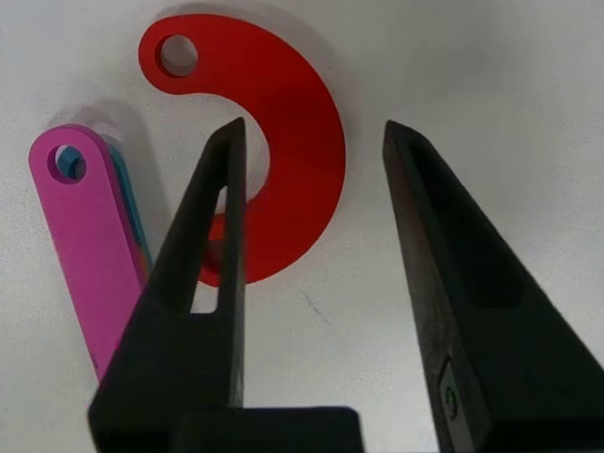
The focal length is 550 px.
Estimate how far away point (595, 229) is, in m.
0.135
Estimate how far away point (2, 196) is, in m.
0.148
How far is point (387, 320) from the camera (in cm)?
14.6
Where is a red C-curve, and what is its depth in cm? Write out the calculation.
Location: (283, 148)
Endpoints: (201, 14), (316, 240)
Span in pixels = √((316 - 201)² + (240 - 14)²) = 254 px
Physical span ≈ 6.0 cm
Distance from the camera = focal length · physical span / span in pixels = 550 · 6.0 / 254 = 13.0 cm
